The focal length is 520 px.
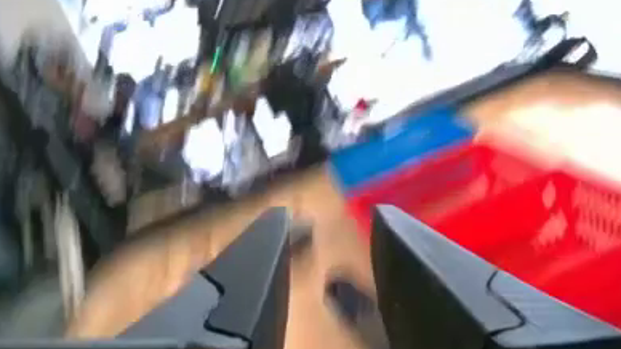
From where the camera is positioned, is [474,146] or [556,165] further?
[474,146]

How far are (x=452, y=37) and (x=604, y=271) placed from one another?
3.12m

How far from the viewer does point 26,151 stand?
69.7 cm

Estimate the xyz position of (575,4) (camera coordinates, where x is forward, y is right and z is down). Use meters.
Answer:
(3.309, 1.681, -1.084)

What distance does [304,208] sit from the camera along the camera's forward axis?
64.1 cm

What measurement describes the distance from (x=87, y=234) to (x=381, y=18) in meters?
2.67

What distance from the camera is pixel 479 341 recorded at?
0.204ft

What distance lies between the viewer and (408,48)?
317.2 cm

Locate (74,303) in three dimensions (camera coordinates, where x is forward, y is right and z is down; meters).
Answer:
(0.659, -0.302, 0.164)

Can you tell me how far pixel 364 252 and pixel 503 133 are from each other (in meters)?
0.24

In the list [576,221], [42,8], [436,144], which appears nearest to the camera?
[576,221]

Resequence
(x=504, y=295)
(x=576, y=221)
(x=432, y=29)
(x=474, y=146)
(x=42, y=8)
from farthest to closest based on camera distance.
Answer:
(x=432, y=29)
(x=42, y=8)
(x=474, y=146)
(x=576, y=221)
(x=504, y=295)

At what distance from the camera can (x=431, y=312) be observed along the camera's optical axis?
76mm

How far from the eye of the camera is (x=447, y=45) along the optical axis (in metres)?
3.21

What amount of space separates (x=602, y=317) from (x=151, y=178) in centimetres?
68.6

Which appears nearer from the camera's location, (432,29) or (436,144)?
(436,144)

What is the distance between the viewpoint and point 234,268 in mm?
77

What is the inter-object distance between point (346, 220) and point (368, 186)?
0.08 m

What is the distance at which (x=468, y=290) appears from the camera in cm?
7.0

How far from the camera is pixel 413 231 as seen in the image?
92mm

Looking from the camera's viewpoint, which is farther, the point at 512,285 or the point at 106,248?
the point at 106,248

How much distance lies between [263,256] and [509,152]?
441mm

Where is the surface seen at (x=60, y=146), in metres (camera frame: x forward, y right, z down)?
(0.715, -0.352, -0.039)
